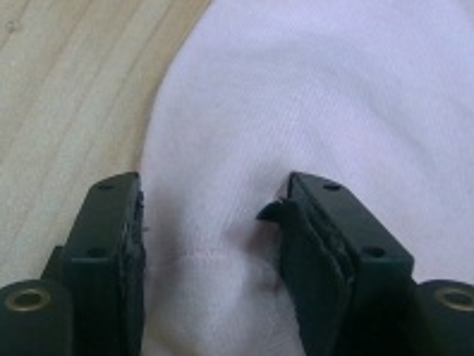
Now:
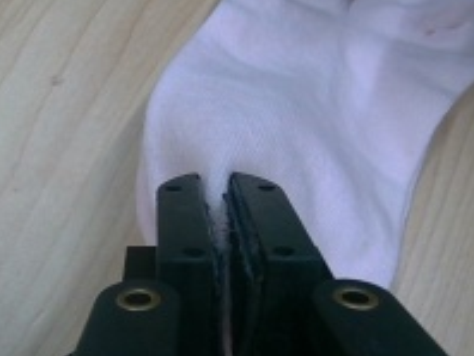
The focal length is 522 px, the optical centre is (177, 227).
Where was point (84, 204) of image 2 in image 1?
[54, 183]
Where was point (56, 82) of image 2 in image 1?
[13, 28]
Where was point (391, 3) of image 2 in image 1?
out of view
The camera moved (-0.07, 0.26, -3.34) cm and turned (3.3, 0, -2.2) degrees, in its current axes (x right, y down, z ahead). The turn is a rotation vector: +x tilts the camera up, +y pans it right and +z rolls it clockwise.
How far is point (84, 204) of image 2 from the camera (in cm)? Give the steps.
Match in image 1: (54, 183)
Lens distortion: small
With the camera's turn undone = (54, 183) rotated by (-3.3, 0, 2.2) degrees = (56, 208)
Disparity in x = 56 - 84 = -28 px
Pixels from centre = 56 - 177 = -121 px
Depth = (focal length * move right - pixels from centre * move ahead) / disparity = (522 * (-0.07) - (-121) * (-3.34)) / (-28) = (-36.54 - 404.14) / (-28) = -440.68 / (-28) = 15.7 cm
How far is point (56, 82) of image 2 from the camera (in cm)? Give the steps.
Match in image 1: (13, 28)
Lens distortion: small
With the camera's turn undone = (13, 28) rotated by (-3.3, 0, 2.2) degrees = (23, 56)
Disparity in x = 23 - 56 = -33 px
Pixels from centre = 23 - 177 = -154 px
Depth = (focal length * move right - pixels from centre * move ahead) / disparity = (522 * (-0.07) - (-154) * (-3.34)) / (-33) = (-36.54 - 514.36) / (-33) = -550.9 / (-33) = 16.7 cm
